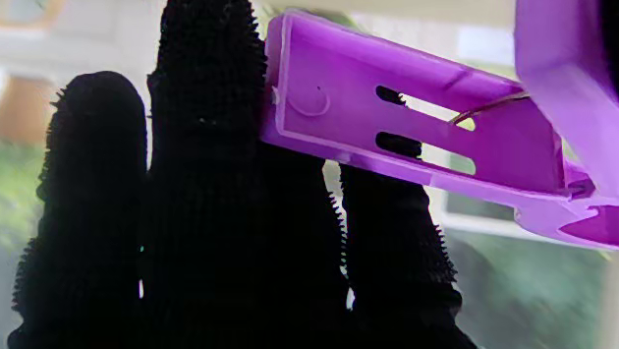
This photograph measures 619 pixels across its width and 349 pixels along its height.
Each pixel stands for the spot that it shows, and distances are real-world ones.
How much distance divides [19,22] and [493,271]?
62.8cm

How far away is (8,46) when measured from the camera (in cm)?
64.4

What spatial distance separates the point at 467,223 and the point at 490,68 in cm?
17.9

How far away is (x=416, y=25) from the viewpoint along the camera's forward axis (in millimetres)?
590

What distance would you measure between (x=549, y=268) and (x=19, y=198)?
61.6cm

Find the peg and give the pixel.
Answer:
[440,132]

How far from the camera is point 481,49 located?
60.4cm

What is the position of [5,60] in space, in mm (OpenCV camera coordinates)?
(-368, -140, 647)

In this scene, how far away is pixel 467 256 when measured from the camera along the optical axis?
0.602 metres

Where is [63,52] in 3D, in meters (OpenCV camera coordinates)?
(-0.295, -0.147, 0.639)

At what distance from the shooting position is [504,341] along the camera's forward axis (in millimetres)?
593

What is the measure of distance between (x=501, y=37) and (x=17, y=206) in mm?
602

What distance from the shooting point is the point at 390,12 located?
0.567m

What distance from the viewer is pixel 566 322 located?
0.590m

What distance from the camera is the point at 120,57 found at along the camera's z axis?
2.087ft
